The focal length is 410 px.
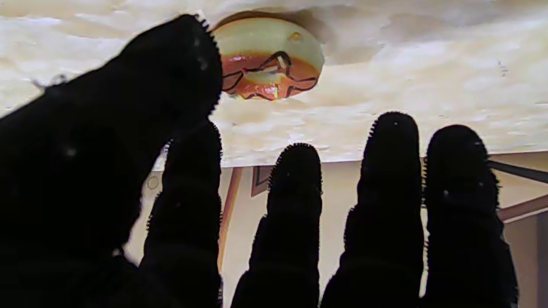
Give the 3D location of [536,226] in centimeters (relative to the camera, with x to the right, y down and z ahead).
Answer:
(19.1, 5.2, 31.4)

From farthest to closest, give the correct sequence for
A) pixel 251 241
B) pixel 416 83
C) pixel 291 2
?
pixel 251 241
pixel 416 83
pixel 291 2

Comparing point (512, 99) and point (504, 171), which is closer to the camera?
point (512, 99)

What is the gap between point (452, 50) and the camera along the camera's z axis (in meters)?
0.18

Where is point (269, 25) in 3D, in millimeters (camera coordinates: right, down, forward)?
(-2, -48, 149)

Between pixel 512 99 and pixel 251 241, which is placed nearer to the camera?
pixel 512 99

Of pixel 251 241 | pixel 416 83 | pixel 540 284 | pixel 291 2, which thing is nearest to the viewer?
pixel 291 2

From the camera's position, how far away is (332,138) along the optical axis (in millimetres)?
307

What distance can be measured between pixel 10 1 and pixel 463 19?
0.17 m

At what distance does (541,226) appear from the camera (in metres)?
0.31

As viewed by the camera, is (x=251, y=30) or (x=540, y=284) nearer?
(x=251, y=30)

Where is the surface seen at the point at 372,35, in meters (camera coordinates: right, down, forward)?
(0.040, -0.049, 0.167)

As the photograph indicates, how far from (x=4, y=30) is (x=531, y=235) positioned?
352 mm

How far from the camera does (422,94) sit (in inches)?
8.88

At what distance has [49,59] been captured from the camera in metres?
0.19

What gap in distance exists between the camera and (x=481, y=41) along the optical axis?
17.1cm

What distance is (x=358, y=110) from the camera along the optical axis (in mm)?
250

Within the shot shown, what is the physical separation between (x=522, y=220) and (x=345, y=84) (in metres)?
0.20

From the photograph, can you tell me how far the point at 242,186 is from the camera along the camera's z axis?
16.93 inches

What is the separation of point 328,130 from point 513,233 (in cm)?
15.8

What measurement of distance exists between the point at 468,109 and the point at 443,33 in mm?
98

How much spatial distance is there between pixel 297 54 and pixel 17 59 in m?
0.14

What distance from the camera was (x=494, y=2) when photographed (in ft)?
0.48
